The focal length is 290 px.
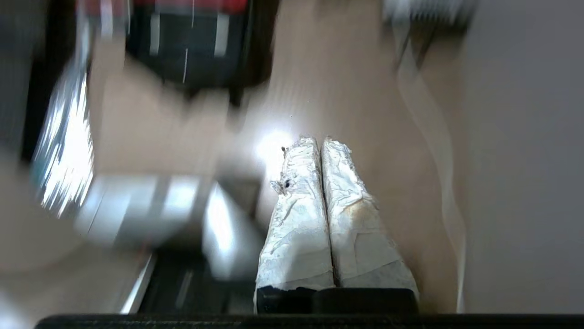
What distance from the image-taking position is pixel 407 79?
801 mm

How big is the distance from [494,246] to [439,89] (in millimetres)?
415

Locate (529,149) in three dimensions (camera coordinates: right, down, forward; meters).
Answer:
(0.437, -0.034, 0.536)

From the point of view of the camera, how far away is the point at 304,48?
0.845 metres

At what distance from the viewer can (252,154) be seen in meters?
0.827

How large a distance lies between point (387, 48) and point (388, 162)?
12.73 inches

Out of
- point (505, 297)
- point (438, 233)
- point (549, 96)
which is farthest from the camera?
point (438, 233)

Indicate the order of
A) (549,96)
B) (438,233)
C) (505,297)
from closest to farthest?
(549,96)
(505,297)
(438,233)

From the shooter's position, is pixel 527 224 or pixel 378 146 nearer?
pixel 527 224

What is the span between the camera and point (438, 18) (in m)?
0.761

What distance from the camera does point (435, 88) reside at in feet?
2.588

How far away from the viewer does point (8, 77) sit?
0.733m

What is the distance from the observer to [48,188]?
801mm

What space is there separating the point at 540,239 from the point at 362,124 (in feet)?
1.483

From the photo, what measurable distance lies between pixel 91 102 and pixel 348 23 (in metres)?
0.812

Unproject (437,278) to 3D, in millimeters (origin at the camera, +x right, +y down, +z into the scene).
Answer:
(365, 282, 742)

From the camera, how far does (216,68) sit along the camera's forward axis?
70.7 centimetres

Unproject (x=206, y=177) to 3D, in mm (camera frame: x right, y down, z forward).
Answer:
(-246, 29, 833)

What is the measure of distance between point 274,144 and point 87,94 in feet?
1.981

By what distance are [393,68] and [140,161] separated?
0.774 meters

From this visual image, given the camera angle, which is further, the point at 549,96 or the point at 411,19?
the point at 411,19

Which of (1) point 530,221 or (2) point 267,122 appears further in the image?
(2) point 267,122

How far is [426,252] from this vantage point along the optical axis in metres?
0.750
